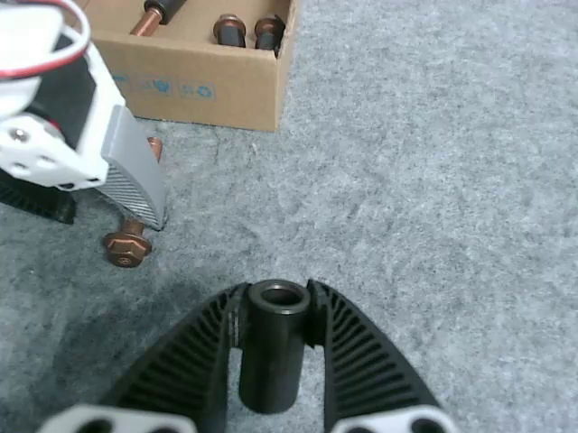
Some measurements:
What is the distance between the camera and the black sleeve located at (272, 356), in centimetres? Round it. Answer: It's about 12 centimetres away.
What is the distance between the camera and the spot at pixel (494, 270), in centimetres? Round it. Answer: It's about 19 centimetres away.
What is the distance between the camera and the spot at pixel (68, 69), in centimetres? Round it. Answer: It's about 13 centimetres away.
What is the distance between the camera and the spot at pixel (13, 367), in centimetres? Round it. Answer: It's about 16 centimetres away.
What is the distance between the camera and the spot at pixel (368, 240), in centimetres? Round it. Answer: It's about 20 centimetres away.
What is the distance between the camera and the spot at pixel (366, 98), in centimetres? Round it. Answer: It's about 25 centimetres away.
